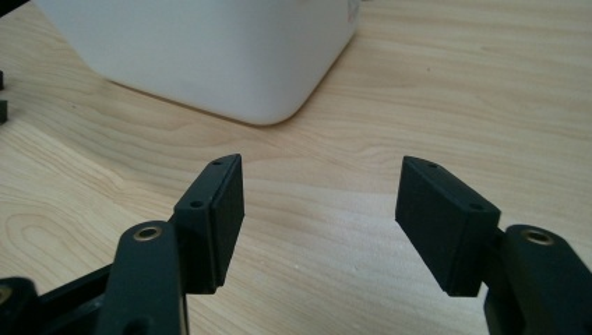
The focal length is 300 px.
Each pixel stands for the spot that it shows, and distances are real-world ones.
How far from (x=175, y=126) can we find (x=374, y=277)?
0.645 feet

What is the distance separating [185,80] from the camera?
0.727 feet

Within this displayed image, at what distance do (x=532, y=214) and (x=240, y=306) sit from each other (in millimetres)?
167

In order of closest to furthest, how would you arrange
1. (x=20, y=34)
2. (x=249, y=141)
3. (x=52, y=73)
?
(x=249, y=141)
(x=52, y=73)
(x=20, y=34)

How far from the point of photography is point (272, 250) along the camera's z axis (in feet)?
0.583

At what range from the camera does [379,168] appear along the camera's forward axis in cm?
20.0

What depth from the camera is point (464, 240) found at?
0.068m

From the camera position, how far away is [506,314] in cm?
6.3

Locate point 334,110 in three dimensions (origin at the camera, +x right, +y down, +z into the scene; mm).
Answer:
(30, -44, 238)

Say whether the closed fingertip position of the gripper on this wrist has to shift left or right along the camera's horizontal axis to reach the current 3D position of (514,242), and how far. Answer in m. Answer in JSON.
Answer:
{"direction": "right", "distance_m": 0.036}

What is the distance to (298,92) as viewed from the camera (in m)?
0.220

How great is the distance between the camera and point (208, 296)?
0.167 m

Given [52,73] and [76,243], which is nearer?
[76,243]

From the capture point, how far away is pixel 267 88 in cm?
20.1

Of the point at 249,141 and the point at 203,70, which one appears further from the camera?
the point at 249,141

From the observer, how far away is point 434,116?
21.9 centimetres

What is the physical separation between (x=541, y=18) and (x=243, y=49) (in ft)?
0.893

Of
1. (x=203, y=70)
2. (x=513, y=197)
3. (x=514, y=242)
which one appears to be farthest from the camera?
(x=203, y=70)

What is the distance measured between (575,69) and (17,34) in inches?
25.15

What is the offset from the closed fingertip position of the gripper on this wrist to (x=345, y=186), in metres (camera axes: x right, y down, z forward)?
(0.023, 0.006, 0.083)

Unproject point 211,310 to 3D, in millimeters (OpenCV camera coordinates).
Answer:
(-45, 77, 163)

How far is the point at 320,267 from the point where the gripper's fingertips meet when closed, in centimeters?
7.4

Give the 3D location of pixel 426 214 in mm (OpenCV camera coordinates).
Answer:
(35, 13, 82)

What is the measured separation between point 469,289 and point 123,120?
29.0 cm

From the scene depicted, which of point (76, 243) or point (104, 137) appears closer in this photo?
point (76, 243)

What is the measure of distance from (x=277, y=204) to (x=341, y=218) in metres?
0.042

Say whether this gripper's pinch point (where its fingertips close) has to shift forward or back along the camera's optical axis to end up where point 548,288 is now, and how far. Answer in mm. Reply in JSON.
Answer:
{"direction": "back", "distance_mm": 61}
